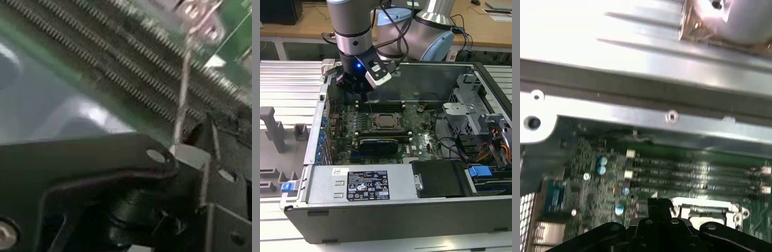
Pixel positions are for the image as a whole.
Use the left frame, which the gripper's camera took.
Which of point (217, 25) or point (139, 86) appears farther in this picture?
point (139, 86)

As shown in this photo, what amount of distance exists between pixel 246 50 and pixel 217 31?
0.58 inches

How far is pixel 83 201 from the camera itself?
9.7 centimetres

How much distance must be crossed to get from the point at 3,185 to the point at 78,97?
0.494 ft

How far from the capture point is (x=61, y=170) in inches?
3.59

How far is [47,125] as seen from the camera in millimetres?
213

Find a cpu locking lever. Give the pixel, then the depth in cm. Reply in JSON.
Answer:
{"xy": [184, 74], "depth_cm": 21.0}

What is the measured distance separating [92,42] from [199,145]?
9.2 centimetres

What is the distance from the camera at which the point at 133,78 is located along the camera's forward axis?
218 millimetres

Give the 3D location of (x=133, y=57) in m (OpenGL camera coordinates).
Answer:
(0.004, 0.030, -0.213)

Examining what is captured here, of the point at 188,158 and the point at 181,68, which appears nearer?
the point at 188,158

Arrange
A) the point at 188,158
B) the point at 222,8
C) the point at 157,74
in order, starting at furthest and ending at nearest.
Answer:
the point at 157,74, the point at 222,8, the point at 188,158

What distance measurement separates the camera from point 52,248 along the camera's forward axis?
0.309ft

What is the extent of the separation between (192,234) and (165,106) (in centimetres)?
13.1

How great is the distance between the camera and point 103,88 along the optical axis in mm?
226

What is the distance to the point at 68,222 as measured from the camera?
0.316 feet

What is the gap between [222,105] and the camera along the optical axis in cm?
21.1

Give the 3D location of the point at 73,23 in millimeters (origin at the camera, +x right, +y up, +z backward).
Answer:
(-22, 44, -214)
